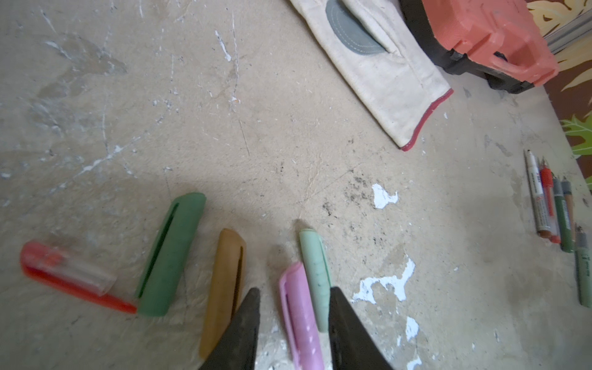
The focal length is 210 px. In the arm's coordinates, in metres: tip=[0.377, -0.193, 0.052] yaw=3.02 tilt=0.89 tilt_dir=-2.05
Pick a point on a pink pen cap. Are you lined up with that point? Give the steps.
Pink pen cap: pixel (299, 316)
Where the gripper would land if it went straight down: (271, 291)
Error right in the image ~ 0.015 m
Error up in the image ~ -0.012 m
Image right, in the arm's axes = (cos(yaw), sin(yaw)) = (cos(3.02), sin(3.02)) = (-0.993, 0.121)
Image up, in the arm's axes = (-sin(yaw), cos(yaw)) = (-0.121, -0.993)
Move = error right * image right + error up * image up = 0.015 * (-0.993, 0.121) + (-0.012) * (-0.121, -0.993) = (-0.013, 0.014) m
New position = tip + move = (0.377, -0.193) + (-0.013, 0.014) = (0.364, -0.179) m
Distance to move = sqrt((-0.013)**2 + 0.014**2) = 0.019 m
Lined up (within 0.02 m)? 0.019 < 0.02, so yes
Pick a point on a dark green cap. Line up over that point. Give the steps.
Dark green cap: pixel (170, 253)
Where the gripper would land if it went straight down: (271, 291)
Error right in the image ~ -0.057 m
Error up in the image ~ 0.019 m
Image right, in the arm's axes = (cos(yaw), sin(yaw)) = (cos(3.02), sin(3.02)) = (-0.993, 0.121)
Image up, in the arm's axes = (-sin(yaw), cos(yaw)) = (-0.121, -0.993)
Move = error right * image right + error up * image up = -0.057 * (-0.993, 0.121) + 0.019 * (-0.121, -0.993) = (0.054, -0.026) m
New position = tip + move = (0.377, -0.193) + (0.054, -0.026) = (0.431, -0.219) m
Distance to move = sqrt(0.054**2 + (-0.026)**2) = 0.060 m
Lined up already (within 0.02 m)? 0.060 >= 0.02, so no
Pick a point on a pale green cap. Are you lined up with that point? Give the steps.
Pale green cap: pixel (315, 272)
Where the gripper would land if it went straight down: (271, 291)
Error right in the image ~ 0.025 m
Error up in the image ~ 0.010 m
Image right, in the arm's axes = (cos(yaw), sin(yaw)) = (cos(3.02), sin(3.02)) = (-0.993, 0.121)
Image up, in the arm's axes = (-sin(yaw), cos(yaw)) = (-0.121, -0.993)
Move = error right * image right + error up * image up = 0.025 * (-0.993, 0.121) + 0.010 * (-0.121, -0.993) = (-0.026, -0.007) m
New position = tip + move = (0.377, -0.193) + (-0.026, -0.007) = (0.351, -0.200) m
Distance to move = sqrt((-0.026)**2 + (-0.007)**2) = 0.027 m
Lined up (within 0.02 m)? 0.027 >= 0.02, so no
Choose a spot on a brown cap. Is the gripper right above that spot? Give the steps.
Brown cap: pixel (224, 289)
Where the gripper would land if it went straight down: (271, 291)
Error right in the image ~ -0.029 m
Error up in the image ~ 0.004 m
Image right, in the arm's axes = (cos(yaw), sin(yaw)) = (cos(3.02), sin(3.02)) = (-0.993, 0.121)
Image up, in the arm's axes = (-sin(yaw), cos(yaw)) = (-0.121, -0.993)
Move = error right * image right + error up * image up = -0.029 * (-0.993, 0.121) + 0.004 * (-0.121, -0.993) = (0.028, -0.007) m
New position = tip + move = (0.377, -0.193) + (0.028, -0.007) = (0.405, -0.200) m
Distance to move = sqrt(0.028**2 + (-0.007)**2) = 0.029 m
Lined up (within 0.02 m)? 0.029 >= 0.02, so no
